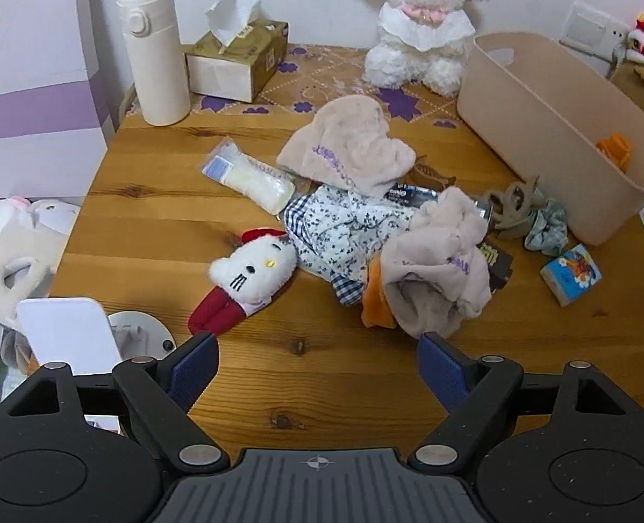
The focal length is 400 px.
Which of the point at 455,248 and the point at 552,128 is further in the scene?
the point at 552,128

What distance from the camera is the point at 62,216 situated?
0.647 m

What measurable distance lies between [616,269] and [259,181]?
43.3 centimetres

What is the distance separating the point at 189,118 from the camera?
47.0 cm

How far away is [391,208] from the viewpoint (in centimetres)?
32.9

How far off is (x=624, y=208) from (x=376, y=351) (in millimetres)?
299

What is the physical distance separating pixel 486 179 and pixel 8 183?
89.0cm

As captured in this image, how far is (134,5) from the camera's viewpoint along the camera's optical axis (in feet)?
1.029

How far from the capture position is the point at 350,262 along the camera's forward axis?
1.054 feet

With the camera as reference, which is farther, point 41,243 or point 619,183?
point 41,243

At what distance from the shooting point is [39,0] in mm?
393

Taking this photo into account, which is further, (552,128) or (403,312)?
(552,128)

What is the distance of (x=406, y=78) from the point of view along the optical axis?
1.707 feet

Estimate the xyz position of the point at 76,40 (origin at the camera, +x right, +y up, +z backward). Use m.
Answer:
(-0.372, 0.330, -0.453)

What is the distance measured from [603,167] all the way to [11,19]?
0.831m

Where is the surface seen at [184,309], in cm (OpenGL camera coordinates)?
(-12.1, -4.3, -33.7)

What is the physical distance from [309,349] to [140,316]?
0.492 feet

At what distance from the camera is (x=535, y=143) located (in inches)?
15.49

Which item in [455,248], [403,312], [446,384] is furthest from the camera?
[403,312]

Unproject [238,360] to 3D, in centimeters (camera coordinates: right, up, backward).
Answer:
(-6.8, -8.1, -31.8)

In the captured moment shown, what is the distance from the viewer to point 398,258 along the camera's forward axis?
0.280 metres

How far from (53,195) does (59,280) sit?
1.598 ft

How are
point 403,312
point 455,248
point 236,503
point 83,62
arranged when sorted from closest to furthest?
1. point 236,503
2. point 455,248
3. point 403,312
4. point 83,62
